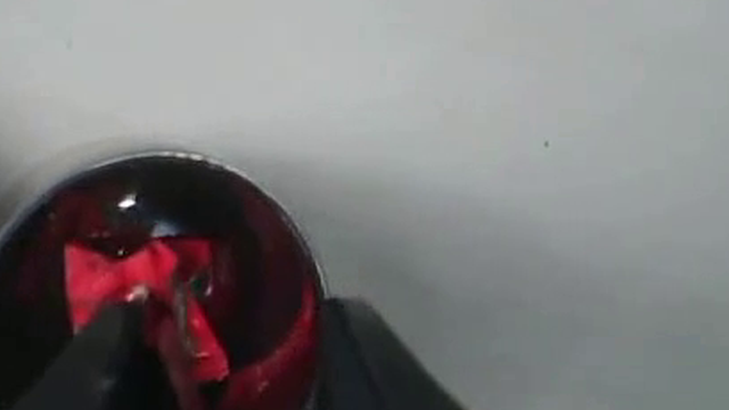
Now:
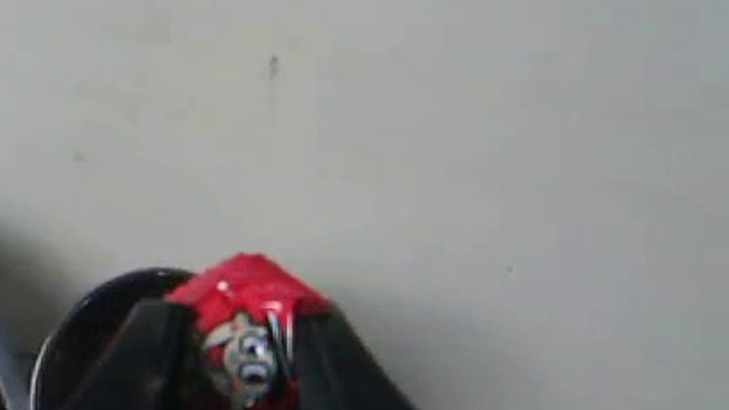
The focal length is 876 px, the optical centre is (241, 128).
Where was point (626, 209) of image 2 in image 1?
[681, 75]
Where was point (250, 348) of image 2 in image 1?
moved
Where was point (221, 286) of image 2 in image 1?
moved
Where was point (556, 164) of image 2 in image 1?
[611, 15]
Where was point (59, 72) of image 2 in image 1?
out of view
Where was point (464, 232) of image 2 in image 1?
[496, 94]
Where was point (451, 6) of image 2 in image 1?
out of view
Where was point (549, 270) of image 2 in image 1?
[590, 145]
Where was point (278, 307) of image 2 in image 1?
moved
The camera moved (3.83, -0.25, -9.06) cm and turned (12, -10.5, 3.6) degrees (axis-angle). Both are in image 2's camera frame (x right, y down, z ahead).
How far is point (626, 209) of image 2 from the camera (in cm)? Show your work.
Match in image 1: (681, 75)
Lens distortion: small
Without the rotation = (681, 75) rotated by (-12, 10.5, -3.6) degrees = (910, 228)
Parallax in x = 910 − 626 = 284 px
Pixels from centre = 910 − 241 = 669 px
Depth = (focal length × move right − pixels from centre × move ahead) ÷ parallax = (876 × 3.83 − 669 × (-9.06)) ÷ 284 = (3355.08 − (-6061.14)) ÷ 284 = 9416.22 ÷ 284 = 33.2 cm
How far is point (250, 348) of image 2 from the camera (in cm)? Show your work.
Match in image 1: it moved, so can't triangulate
Depth by eye ≈ 10.5 cm
